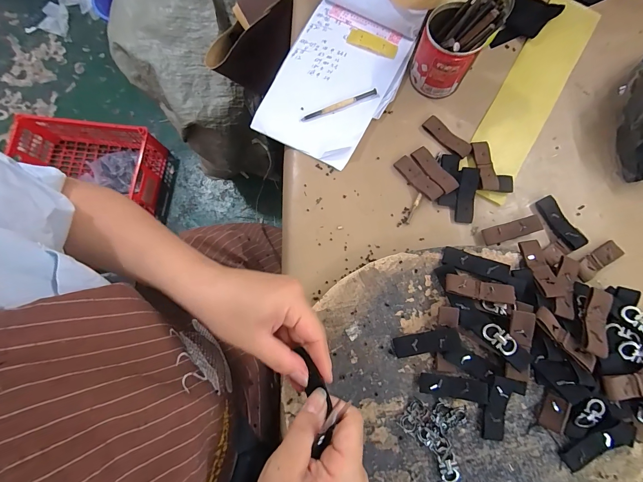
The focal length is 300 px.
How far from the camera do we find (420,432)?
288 millimetres

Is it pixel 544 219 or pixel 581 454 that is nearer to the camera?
pixel 581 454

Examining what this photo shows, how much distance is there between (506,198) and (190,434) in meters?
0.39

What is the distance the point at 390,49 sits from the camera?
0.38 m

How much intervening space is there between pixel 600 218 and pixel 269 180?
90.1 centimetres

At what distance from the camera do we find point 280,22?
0.48 m

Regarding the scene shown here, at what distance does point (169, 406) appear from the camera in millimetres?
213

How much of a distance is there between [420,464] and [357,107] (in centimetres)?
38.7

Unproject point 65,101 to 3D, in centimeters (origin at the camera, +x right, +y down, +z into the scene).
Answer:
(-107.0, -58.4, 125.5)

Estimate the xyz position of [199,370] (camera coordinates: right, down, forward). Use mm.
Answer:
(-106, 112, 261)

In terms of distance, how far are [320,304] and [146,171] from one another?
1.05 m

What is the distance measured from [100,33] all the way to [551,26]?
1672 millimetres

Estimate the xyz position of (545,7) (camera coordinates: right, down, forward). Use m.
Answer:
(0.289, -0.302, 0.389)

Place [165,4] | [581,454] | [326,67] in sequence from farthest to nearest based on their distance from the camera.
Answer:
1. [165,4]
2. [326,67]
3. [581,454]

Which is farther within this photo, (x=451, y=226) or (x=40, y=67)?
(x=40, y=67)

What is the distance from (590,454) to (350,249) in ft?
0.97

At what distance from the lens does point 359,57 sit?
1.230ft

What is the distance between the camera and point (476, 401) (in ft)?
0.95

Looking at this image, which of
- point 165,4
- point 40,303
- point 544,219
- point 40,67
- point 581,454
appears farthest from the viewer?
point 40,67

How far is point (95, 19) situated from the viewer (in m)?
1.32

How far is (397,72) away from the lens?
14.61 inches

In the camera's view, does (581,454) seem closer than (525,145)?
Yes

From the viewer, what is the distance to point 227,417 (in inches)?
11.31
